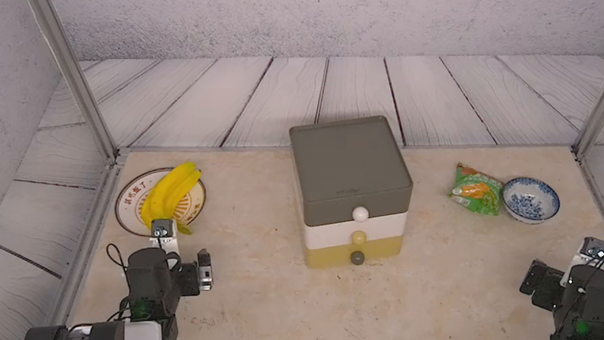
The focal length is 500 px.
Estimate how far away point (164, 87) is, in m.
1.14
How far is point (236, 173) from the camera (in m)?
1.20
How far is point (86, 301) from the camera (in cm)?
98.1
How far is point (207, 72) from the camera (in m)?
1.11
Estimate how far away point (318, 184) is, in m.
0.89
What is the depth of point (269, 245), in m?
1.06
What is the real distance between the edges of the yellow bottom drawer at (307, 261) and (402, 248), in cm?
19.5
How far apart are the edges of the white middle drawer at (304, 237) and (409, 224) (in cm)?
20.1
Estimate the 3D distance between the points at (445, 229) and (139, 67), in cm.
75.6
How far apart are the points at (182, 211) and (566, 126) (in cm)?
94.2
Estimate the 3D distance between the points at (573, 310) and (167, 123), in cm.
95.0
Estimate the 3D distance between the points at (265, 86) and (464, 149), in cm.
51.8
